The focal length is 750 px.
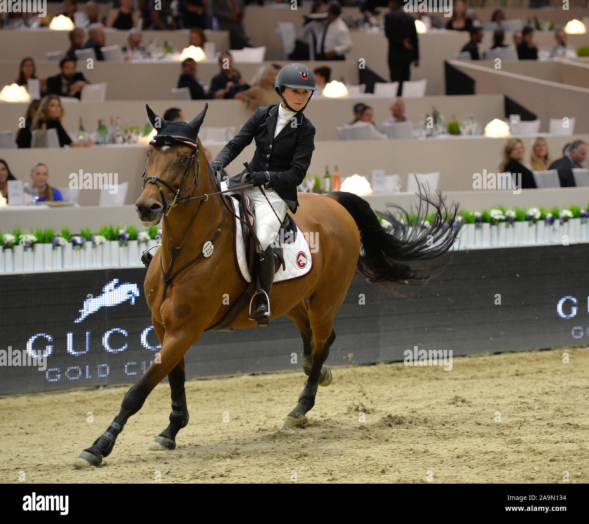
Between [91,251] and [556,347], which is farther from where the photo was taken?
[556,347]

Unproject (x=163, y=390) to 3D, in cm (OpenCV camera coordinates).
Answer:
(-130, 127, 746)

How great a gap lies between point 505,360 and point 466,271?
1084mm

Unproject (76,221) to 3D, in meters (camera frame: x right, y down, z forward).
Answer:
(-2.55, -0.48, 8.81)

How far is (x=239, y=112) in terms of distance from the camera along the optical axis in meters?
13.0

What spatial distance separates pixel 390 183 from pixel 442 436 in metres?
5.89

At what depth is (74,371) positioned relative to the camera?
23.6 ft

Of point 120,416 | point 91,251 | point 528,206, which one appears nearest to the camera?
point 120,416

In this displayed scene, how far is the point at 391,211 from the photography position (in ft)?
31.4

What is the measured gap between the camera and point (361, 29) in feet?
60.3

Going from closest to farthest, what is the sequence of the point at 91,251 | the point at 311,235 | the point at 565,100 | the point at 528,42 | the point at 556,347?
the point at 311,235, the point at 91,251, the point at 556,347, the point at 565,100, the point at 528,42

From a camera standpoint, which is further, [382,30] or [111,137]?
[382,30]

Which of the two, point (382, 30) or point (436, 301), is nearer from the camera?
point (436, 301)

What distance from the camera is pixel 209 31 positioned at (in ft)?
57.3

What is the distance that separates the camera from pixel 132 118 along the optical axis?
12742 mm

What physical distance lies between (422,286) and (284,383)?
1891 mm

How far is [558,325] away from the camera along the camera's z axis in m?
8.88

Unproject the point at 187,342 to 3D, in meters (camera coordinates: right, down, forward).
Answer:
(-0.68, 0.52, 4.82)

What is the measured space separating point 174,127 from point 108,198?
19.8 ft

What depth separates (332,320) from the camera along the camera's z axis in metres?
6.27

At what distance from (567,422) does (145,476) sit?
10.8 ft

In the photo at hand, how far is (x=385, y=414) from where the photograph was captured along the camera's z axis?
21.1ft

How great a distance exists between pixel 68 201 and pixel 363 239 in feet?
15.1
